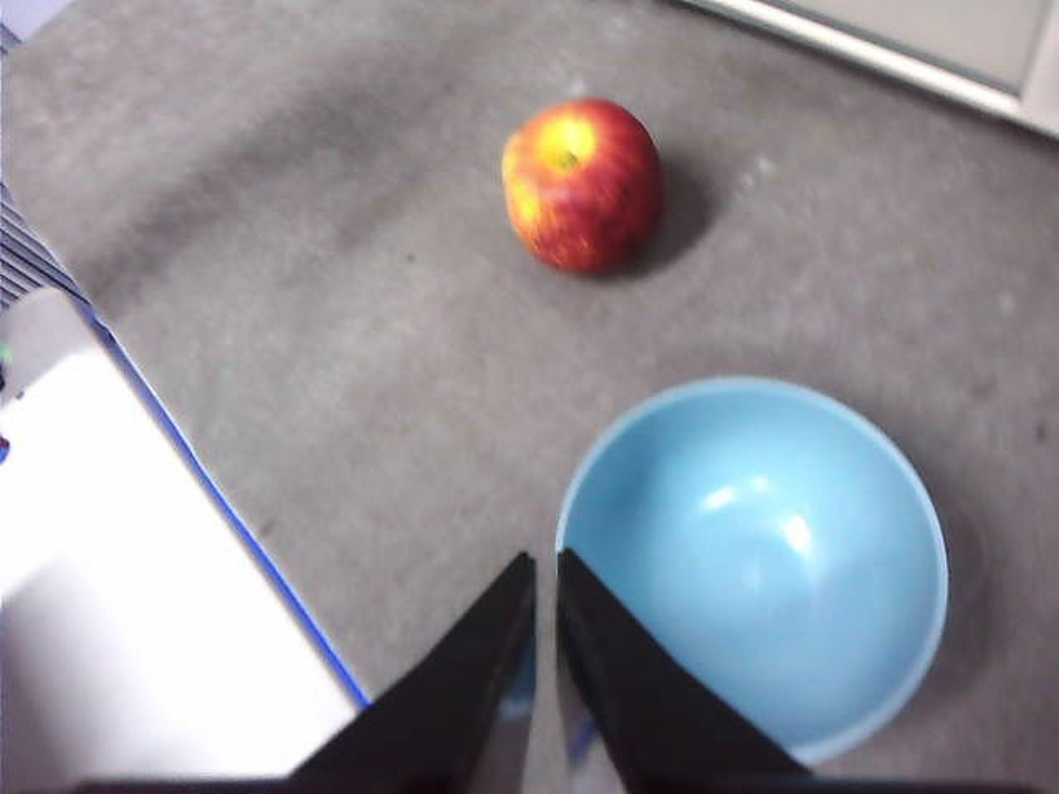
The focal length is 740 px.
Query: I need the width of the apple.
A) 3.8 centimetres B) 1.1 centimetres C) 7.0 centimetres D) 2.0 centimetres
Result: C) 7.0 centimetres
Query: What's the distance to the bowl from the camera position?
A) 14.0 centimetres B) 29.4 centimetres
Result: B) 29.4 centimetres
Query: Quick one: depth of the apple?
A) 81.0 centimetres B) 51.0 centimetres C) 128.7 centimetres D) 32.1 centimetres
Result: D) 32.1 centimetres
